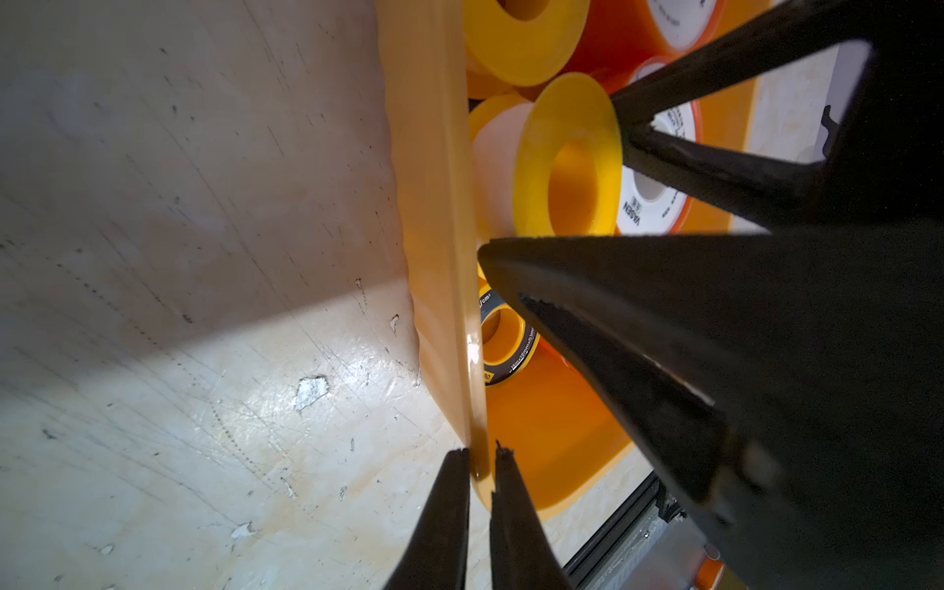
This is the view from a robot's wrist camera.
Question: How far should I advance the hand so its fingertips are level with the plain yellow spool seen at (522,38) in millimeters? Tell me briefly.
Answer: 49mm more.

Question: how far to strafe and how far to raise or lower to aim at the plain yellow spool seen at (522,38)
Give it in millimeters. Answer in a sentence.
Answer: 13mm right and 104mm up should do it.

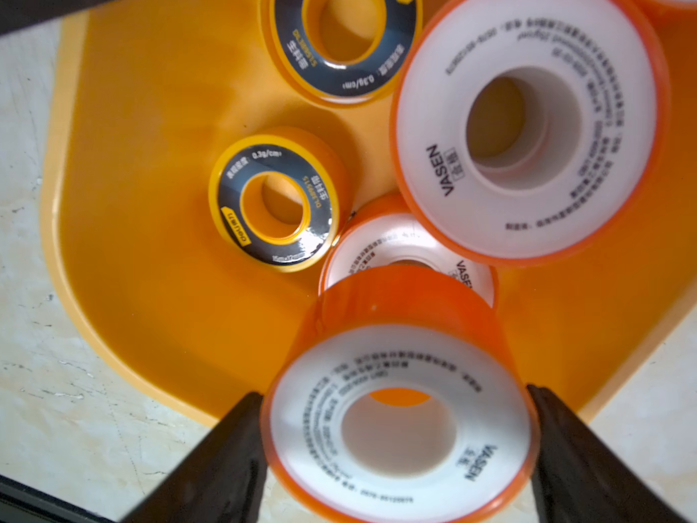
Question: How far should I advance the hand so its fingertips are level with the yellow spool seen at (282,163) in millimeters? Tell me briefly.
Answer: 65mm more.

Question: how far to strafe and how far to raise or lower to aim at the yellow spool seen at (282,163)
Give it in millimeters. Answer in a sentence.
Answer: 46mm left and 47mm up should do it.

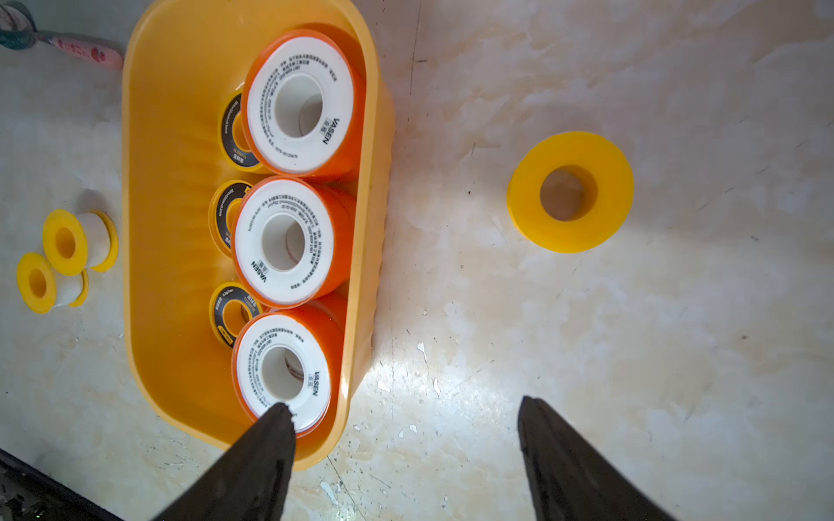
Question: How far should I advance the hand so its fingertips are level with the yellow spool seen at (583,154) in millimeters? Tell me briefly.
Answer: 92mm more.

Question: how far to strafe and how far to raise or lower to aim at the yellow box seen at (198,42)
Give it in millimeters. Answer in a sentence.
Answer: 134mm left and 116mm up should do it.

